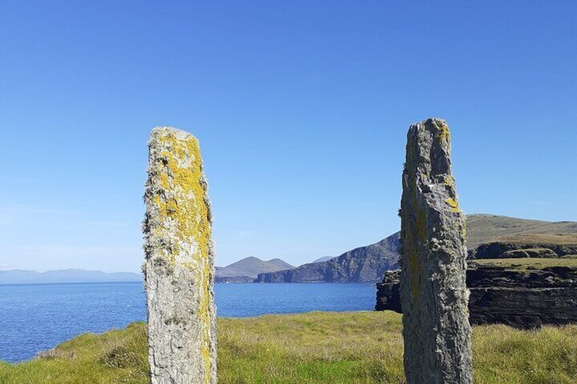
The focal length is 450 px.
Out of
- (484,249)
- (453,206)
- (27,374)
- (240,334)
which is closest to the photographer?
(453,206)

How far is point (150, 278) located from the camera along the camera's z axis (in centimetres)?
535

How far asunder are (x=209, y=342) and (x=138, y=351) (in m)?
7.89

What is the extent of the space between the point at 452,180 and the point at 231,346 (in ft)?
28.8

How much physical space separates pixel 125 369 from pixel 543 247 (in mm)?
68363

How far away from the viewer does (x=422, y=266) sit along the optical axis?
6406 mm

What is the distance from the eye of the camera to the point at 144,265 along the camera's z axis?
545 centimetres

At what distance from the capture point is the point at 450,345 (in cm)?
614

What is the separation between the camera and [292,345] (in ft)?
49.2

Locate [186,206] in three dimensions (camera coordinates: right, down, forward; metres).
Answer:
(-1.30, 0.19, 5.73)

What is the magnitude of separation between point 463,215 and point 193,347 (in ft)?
13.5

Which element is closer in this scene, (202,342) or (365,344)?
(202,342)

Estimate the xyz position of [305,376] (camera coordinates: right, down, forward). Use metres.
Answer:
(0.36, 4.04, 9.78)

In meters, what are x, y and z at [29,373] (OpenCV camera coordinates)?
(-6.93, 4.86, 12.01)

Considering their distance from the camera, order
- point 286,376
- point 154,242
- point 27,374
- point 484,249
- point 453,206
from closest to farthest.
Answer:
point 154,242
point 453,206
point 286,376
point 27,374
point 484,249

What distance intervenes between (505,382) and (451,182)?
4784mm

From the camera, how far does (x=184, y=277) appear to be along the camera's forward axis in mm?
5438

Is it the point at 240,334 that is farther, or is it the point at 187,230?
the point at 240,334

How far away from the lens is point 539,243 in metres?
69.2

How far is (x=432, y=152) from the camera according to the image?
6898 millimetres

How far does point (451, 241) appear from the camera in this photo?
247 inches

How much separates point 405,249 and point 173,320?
363cm

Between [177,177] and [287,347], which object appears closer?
[177,177]
